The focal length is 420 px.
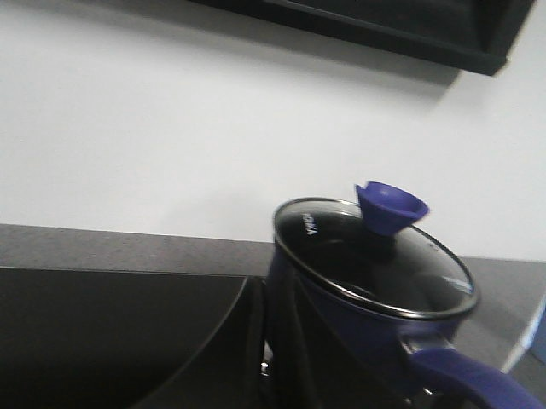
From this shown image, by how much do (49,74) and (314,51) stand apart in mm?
310

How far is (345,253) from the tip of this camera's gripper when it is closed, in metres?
0.198

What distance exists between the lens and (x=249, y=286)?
103 millimetres

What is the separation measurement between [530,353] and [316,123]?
1.254 ft

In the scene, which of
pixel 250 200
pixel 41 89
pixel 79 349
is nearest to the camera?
pixel 79 349

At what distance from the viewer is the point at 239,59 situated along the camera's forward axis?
51.4 cm

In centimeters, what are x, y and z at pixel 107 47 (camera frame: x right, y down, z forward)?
(-18.5, -15.7, 47.3)

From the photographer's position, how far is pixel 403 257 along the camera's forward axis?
320 mm

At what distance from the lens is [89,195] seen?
21.03 inches

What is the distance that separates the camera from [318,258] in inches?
11.66

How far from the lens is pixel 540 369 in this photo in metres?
0.481

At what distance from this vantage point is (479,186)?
0.670 meters

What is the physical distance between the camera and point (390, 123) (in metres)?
0.596

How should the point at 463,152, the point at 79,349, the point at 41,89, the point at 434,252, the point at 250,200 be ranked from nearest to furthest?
1. the point at 434,252
2. the point at 79,349
3. the point at 41,89
4. the point at 250,200
5. the point at 463,152

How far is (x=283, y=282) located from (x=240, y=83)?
1.465 ft

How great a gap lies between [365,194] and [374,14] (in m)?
0.265

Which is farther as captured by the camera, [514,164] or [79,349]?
[514,164]

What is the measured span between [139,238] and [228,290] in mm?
150

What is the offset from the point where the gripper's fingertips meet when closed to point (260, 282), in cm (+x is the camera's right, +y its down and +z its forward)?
(-0.3, -0.9, -1.0)

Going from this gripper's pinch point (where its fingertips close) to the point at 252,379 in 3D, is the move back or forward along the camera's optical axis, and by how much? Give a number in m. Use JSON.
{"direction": "back", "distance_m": 0.049}

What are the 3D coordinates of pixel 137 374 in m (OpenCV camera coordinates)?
(-0.116, 0.159, 0.362)

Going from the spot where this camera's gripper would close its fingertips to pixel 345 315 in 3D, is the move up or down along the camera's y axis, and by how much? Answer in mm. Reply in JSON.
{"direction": "down", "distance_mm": 50}

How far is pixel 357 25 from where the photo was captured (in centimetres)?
46.6

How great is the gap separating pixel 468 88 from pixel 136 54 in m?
0.451

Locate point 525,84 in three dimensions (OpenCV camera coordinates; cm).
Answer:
(36.9, -15.1, 62.2)

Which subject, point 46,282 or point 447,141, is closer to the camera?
point 46,282
